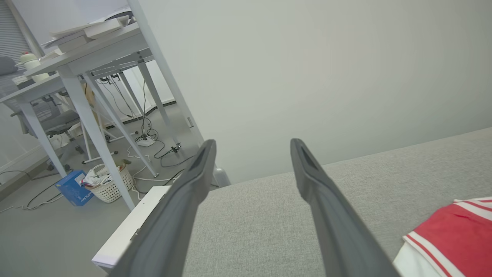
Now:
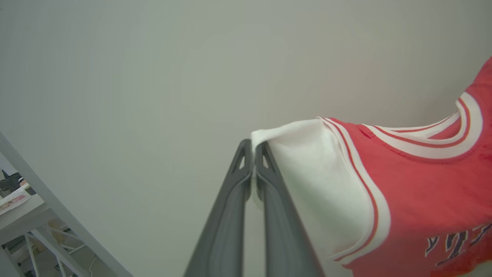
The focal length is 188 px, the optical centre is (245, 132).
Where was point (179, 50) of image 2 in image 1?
out of view
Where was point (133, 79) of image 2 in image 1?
out of view
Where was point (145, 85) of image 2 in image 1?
out of view
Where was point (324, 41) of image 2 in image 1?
out of view
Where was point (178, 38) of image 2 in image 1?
out of view
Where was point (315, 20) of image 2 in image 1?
out of view
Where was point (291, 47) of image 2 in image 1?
out of view
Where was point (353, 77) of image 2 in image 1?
out of view
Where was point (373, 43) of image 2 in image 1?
out of view
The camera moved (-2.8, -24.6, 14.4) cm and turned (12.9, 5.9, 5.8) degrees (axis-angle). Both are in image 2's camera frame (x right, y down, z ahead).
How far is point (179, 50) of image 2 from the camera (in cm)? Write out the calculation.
In image 1: out of view, so can't triangulate
Depth ≈ 29.5 cm
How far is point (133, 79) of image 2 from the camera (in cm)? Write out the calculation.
In image 1: out of view, so can't triangulate
Depth ≈ 30.1 cm
